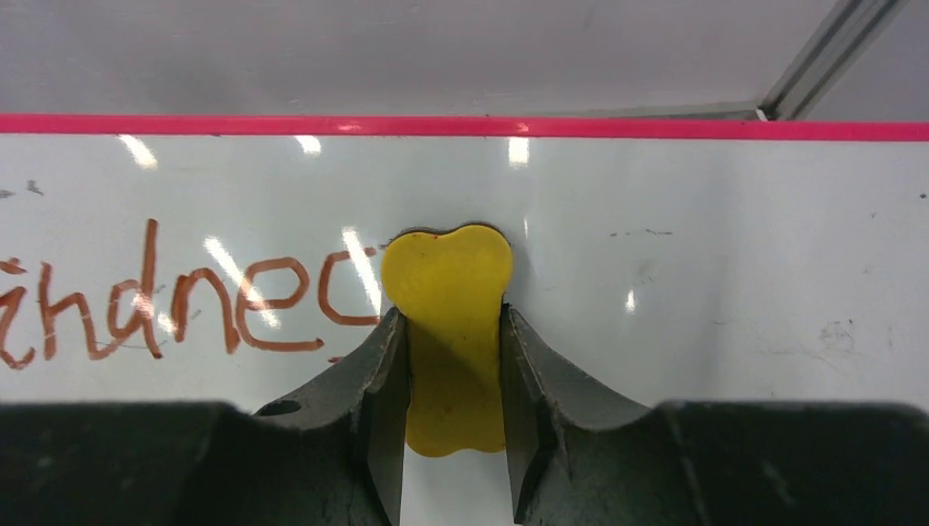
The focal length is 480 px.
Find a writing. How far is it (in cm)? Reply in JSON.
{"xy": [137, 289], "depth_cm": 16.0}
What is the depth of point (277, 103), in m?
0.424
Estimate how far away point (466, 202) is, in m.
0.146
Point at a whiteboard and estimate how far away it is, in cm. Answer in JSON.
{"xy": [721, 265], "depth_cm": 16.0}
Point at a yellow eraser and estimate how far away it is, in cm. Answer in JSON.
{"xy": [446, 271], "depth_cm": 13.2}
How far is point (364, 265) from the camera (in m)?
0.155
